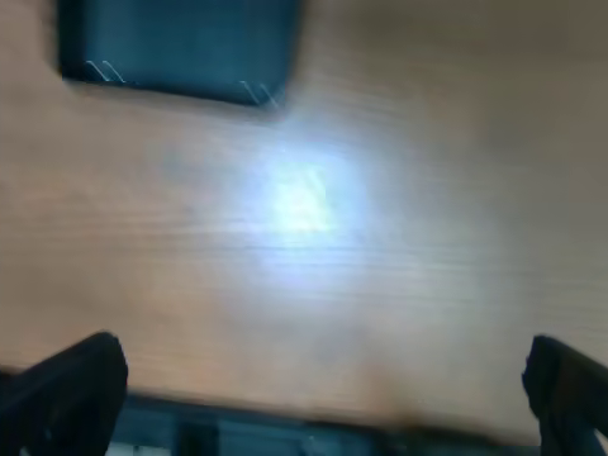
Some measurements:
Is the spot at pixel (341, 51) farther from the camera than the spot at pixel (398, 324), or is it the other way around? Answer in a sentence.
Of the spot at pixel (341, 51) and the spot at pixel (398, 324), the more distant from the viewpoint is the spot at pixel (398, 324).
Could you estimate how far the desk at (300, 202) is from the camera? Answer in a sentence.
From the viewpoint of this photo, the desk at (300, 202) is 37.6 centimeters away.
Given the spot at pixel (523, 224) and the spot at pixel (475, 428), return the one closer to the camera. Answer in a sentence.
For the spot at pixel (523, 224) versus the spot at pixel (475, 428), closer to the camera is the spot at pixel (523, 224).
Along the viewing direction, how far away is the spot at pixel (345, 137)? Answer in a sentence.
The image puts the spot at pixel (345, 137) at a depth of 35.8 centimeters.
